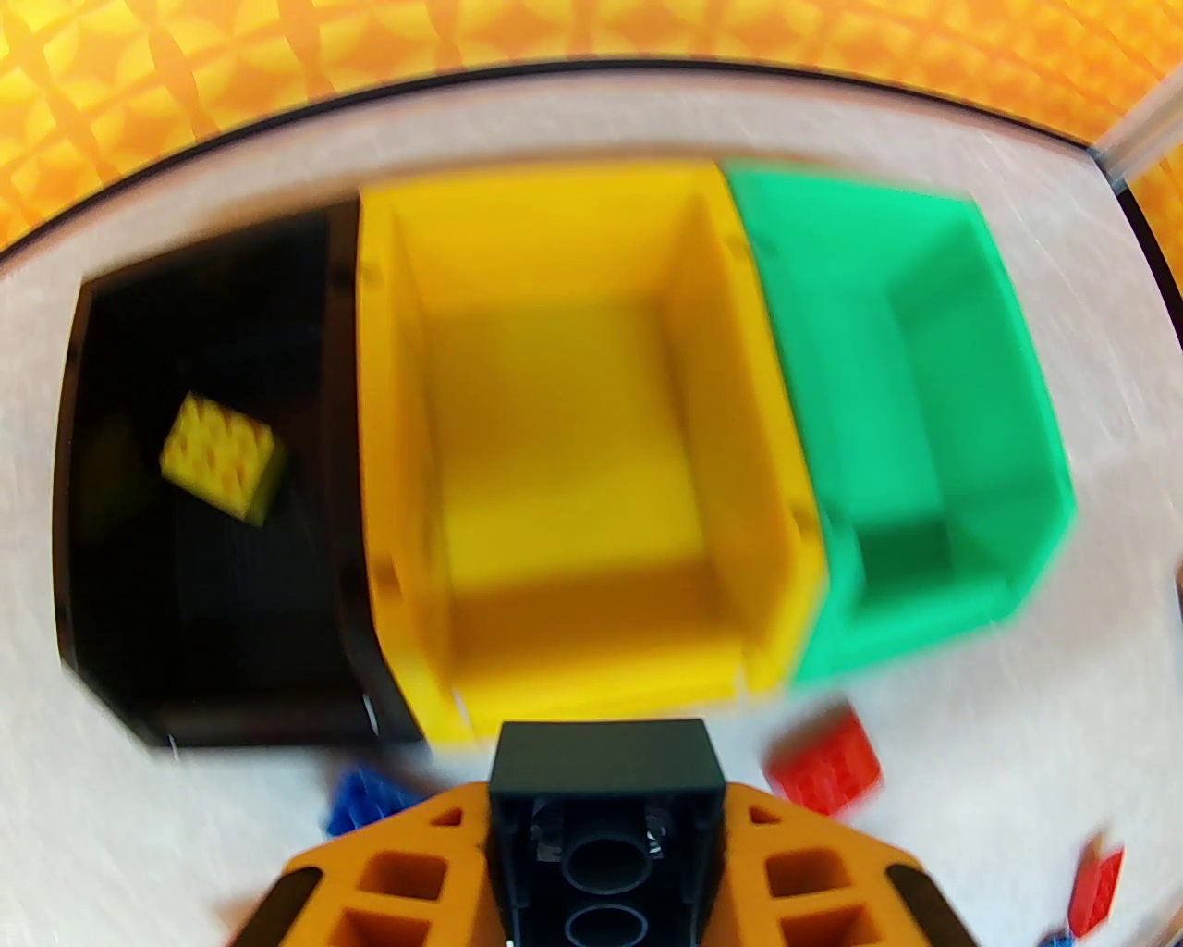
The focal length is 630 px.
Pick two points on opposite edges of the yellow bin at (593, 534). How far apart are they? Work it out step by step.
True size: about 12.0 cm
Edge pixels: (362, 469), (789, 413)
Size in the image = sqrt((789 - 362)^2 + (469 - 413)^2) = 431 px
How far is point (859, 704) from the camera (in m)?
0.235
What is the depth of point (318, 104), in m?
0.278
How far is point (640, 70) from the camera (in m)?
0.303
